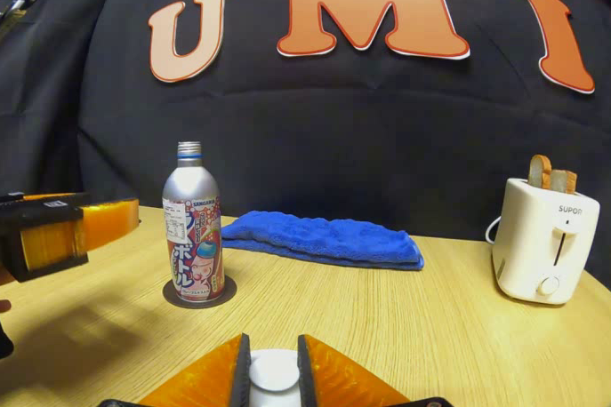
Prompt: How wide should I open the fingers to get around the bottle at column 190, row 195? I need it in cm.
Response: 5.8 cm.

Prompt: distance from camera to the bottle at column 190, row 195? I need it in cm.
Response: 27.5 cm.

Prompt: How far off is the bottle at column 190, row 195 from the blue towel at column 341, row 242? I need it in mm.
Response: 273 mm.

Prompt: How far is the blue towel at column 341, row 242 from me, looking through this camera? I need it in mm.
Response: 453 mm.

